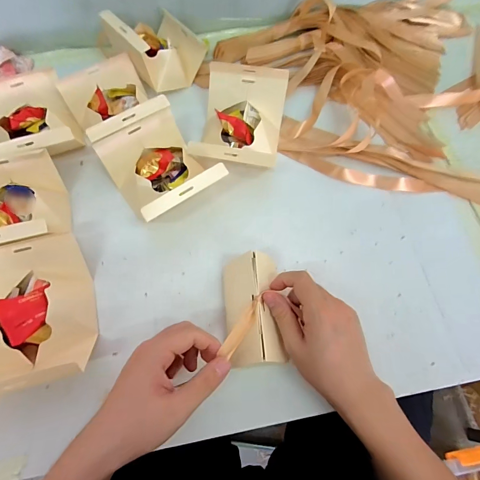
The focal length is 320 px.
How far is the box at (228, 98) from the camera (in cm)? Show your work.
Edge pixels: (245, 65), (230, 162)
Actual span ~ 15.3 cm
Apparent span = sqrt((245 - 230)**2 + (162 - 65)**2) = 98 px
Depth = focal length * actual span / apparent span = 320 * 15.3 / 98 = 50.0 cm
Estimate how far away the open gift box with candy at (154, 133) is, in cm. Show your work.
Edge pixels: (128, 108), (185, 200)
Actual span ~ 15.8 cm
Apparent span = sqrt((185 - 128)**2 + (200 - 108)**2) = 108 px
Depth = focal length * actual span / apparent span = 320 * 15.8 / 108 = 46.8 cm
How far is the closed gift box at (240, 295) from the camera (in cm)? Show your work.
Edge pixels: (246, 252), (259, 364)
Actual span ~ 13.4 cm
Apparent span = sqrt((259 - 246)**2 + (364 - 252)**2) = 113 px
Depth = focal length * actual span / apparent span = 320 * 13.4 / 113 = 37.9 cm
